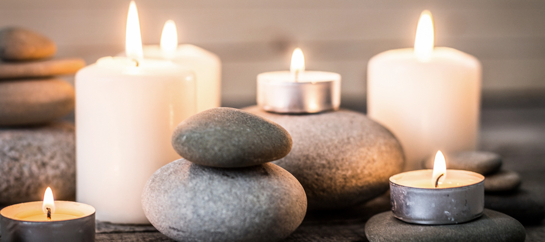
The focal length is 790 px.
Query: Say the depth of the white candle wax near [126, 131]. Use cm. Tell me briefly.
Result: 34.6 centimeters from the camera.
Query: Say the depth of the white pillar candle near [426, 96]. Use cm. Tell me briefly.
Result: 41.2 centimeters from the camera.
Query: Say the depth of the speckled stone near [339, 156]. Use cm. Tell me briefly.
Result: 35.8 centimeters from the camera.
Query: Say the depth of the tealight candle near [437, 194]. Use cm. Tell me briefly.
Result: 31.2 centimeters from the camera.
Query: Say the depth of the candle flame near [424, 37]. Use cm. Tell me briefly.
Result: 42.8 centimeters from the camera.
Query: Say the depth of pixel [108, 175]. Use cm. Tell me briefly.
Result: 35.2 centimeters from the camera.
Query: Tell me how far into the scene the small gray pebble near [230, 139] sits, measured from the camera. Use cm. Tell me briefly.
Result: About 30.4 centimeters from the camera.
